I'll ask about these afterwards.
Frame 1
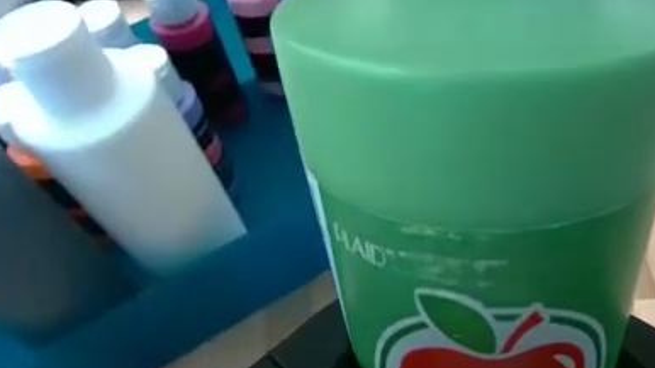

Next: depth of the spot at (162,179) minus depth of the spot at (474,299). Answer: Roughly 6.3 inches.
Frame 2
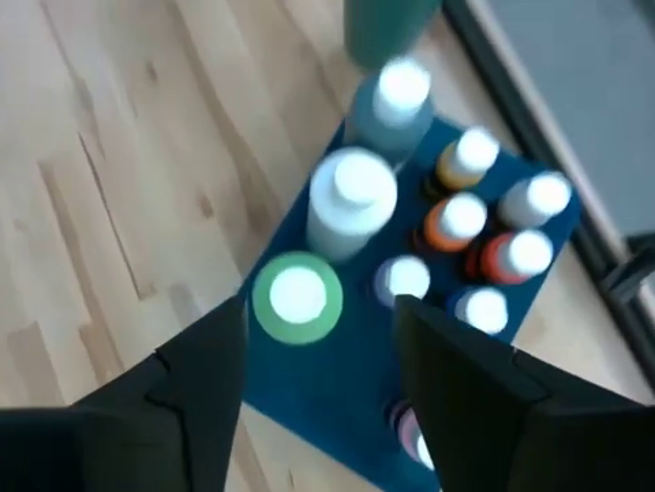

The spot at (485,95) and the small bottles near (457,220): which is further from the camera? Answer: The spot at (485,95) is further.
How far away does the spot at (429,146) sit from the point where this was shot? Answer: It's roughly 14.8 inches from the lens.
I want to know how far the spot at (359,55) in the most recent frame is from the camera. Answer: I'd estimate 15.6 inches.
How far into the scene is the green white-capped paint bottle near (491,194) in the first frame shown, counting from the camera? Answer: Around 2.0 inches.
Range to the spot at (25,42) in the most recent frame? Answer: Estimated at 15.8 inches.
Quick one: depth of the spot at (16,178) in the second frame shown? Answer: Roughly 14.9 inches.
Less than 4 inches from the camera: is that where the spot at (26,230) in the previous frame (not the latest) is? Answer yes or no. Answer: no
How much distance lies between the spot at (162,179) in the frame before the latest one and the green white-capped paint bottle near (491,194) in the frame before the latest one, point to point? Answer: ~7.3 inches
